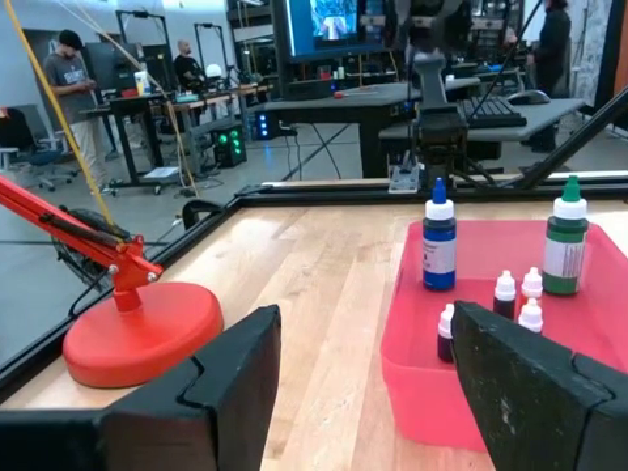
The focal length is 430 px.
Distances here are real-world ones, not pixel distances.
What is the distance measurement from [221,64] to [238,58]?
6.76 inches

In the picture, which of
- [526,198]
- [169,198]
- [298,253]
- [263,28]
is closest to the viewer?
[298,253]

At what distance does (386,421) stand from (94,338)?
0.885 ft

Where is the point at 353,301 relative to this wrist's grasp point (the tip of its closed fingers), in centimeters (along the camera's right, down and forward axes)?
(3.0, 5.1, 34.4)

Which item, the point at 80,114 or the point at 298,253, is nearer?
the point at 298,253

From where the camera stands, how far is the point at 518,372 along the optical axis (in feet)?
0.241

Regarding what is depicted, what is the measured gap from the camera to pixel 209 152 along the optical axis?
12.089ft

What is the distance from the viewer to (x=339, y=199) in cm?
76.1

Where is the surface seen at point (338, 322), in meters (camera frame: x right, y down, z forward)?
(0.024, 0.086, 0.419)

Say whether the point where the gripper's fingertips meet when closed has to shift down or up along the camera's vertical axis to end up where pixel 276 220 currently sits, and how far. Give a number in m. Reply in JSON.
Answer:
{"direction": "up", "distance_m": 0.045}

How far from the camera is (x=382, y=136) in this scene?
1105mm

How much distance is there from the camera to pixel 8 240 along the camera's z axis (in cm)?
291.5

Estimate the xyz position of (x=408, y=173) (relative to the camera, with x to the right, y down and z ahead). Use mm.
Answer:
(183, -119, 812)

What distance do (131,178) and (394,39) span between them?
3.422 metres

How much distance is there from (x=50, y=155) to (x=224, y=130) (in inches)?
60.21

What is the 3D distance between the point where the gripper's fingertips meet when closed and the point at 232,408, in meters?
0.050

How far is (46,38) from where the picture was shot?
3694mm

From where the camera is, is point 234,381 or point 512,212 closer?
point 234,381

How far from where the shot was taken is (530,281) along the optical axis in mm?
367

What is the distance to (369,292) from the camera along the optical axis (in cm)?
46.8

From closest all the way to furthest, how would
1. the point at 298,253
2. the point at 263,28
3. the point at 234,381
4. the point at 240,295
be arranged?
1. the point at 234,381
2. the point at 240,295
3. the point at 298,253
4. the point at 263,28

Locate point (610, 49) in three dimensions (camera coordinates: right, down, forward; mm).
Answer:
(2369, -1489, 3306)

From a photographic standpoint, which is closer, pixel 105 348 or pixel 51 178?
pixel 105 348

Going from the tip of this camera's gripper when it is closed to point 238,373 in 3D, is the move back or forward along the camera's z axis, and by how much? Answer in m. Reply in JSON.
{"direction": "back", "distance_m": 0.039}

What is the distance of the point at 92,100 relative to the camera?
10.961 feet

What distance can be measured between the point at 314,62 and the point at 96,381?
1.289m

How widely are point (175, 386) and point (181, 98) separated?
3.607m
